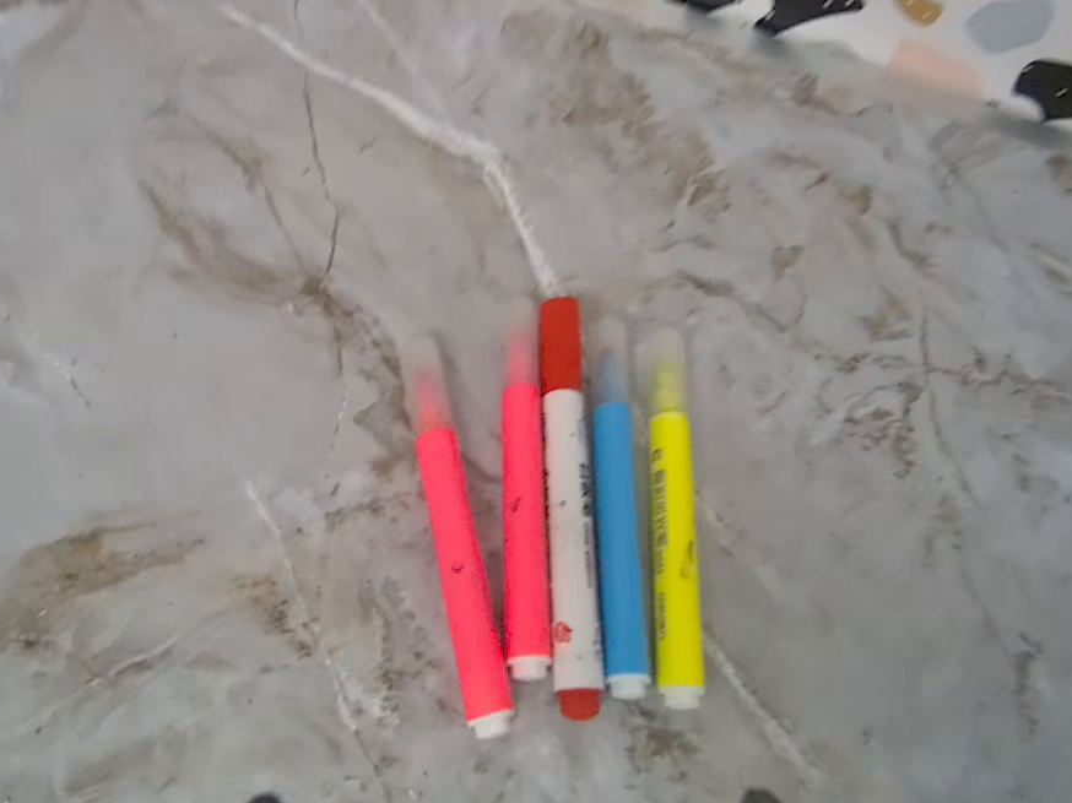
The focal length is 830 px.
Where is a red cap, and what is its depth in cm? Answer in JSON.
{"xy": [558, 319], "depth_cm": 32.2}
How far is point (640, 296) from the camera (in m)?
0.351
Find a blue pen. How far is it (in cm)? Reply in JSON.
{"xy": [616, 426], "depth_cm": 31.0}
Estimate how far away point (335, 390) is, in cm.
31.2
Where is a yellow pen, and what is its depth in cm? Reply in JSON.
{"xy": [665, 350], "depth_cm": 33.0}
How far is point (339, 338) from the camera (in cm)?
32.1
